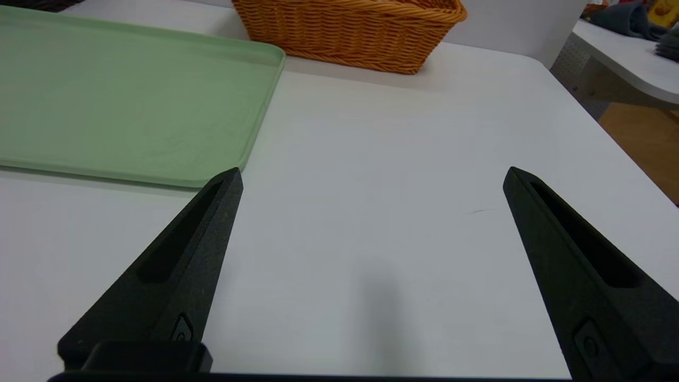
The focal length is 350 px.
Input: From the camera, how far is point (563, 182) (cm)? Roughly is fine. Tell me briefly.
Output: 32 cm or so.
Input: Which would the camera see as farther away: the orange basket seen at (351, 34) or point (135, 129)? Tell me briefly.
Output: That's the orange basket seen at (351, 34).
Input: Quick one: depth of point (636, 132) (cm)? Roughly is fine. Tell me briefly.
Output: Maybe 193 cm.
